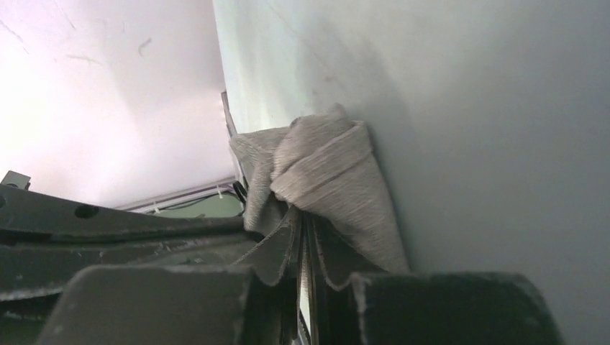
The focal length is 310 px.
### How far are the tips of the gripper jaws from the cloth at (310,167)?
4.8 centimetres

